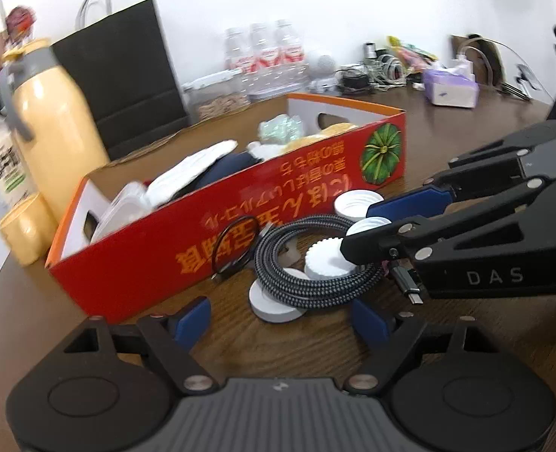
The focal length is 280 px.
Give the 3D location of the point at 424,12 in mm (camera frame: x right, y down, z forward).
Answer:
(529, -781, 701)

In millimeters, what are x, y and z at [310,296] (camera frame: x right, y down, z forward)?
(19, 40, 159)

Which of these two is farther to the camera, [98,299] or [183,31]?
[183,31]

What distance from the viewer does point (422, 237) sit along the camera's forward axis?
10.1cm

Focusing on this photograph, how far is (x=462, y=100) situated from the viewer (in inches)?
17.80

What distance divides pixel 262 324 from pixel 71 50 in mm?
580

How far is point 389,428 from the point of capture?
4.2cm

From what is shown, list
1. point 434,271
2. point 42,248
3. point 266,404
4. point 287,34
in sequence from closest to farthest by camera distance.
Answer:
point 266,404 → point 434,271 → point 42,248 → point 287,34

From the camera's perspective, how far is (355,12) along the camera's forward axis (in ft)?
2.065

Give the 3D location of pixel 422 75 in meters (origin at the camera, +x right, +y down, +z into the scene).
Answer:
(0.428, -0.454, 0.676)

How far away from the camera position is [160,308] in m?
0.193

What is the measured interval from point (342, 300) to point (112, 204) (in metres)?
0.215

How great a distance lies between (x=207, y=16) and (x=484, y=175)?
0.661 metres

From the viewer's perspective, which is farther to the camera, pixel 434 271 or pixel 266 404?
pixel 434 271

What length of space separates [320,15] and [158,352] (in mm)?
822

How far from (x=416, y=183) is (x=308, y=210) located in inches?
4.87

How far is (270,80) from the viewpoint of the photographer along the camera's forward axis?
595 mm

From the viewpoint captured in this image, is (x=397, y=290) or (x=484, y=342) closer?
(x=484, y=342)

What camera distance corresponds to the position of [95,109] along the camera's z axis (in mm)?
424

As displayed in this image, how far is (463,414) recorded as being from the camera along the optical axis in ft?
0.130

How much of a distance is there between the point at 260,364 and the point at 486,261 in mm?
125

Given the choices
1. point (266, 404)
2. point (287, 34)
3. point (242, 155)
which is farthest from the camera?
point (287, 34)

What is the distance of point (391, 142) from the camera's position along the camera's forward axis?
0.790ft
